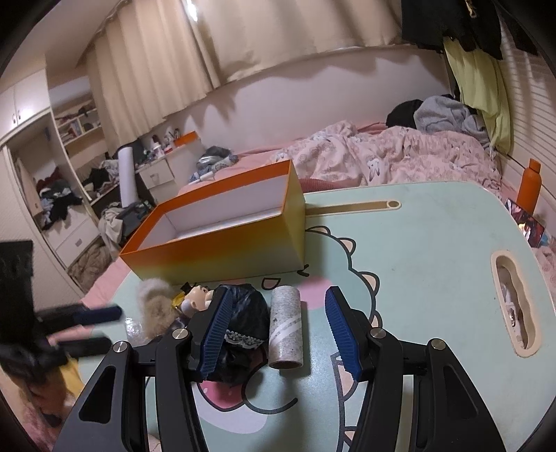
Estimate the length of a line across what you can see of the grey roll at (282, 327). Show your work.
True size ~ 2.3 cm
Edge pixels: (269, 327), (302, 327)
Size in pixels = 302 - 269 = 33 px
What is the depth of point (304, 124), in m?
1.220
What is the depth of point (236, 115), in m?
1.280
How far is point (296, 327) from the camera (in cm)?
14.1
